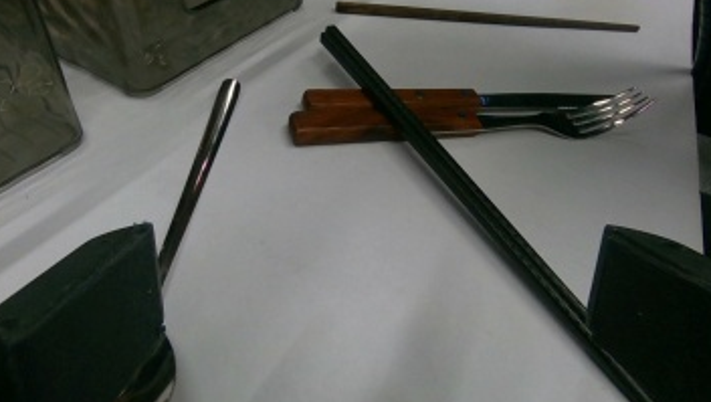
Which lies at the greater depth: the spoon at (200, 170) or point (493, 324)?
the spoon at (200, 170)
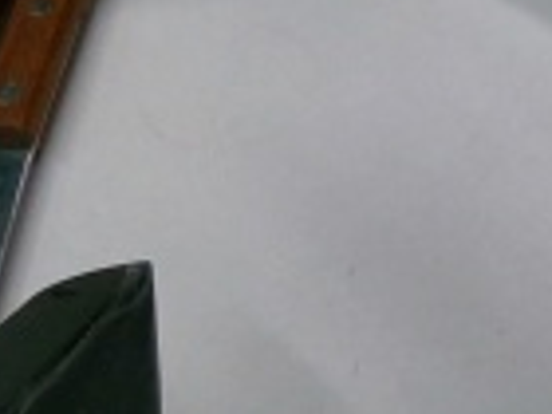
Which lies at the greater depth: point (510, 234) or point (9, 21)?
point (9, 21)
